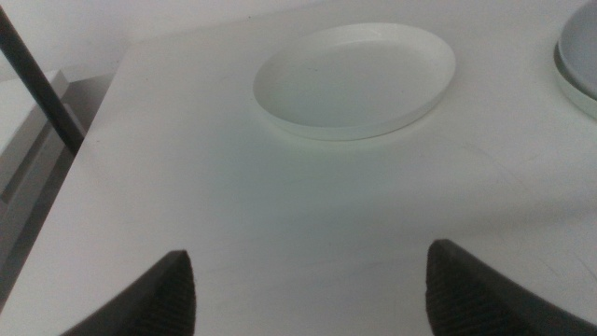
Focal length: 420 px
the dark pole located at column 37, row 88 side-to-side offset from the jaws (inches) ... 9.4 left
the dark pole located at column 37, row 88 distance along gripper axis (inches) ... 11.1
vertical TCP jog to the dark pole located at column 37, row 88 in wrist frame (inches) ... 0.1 up
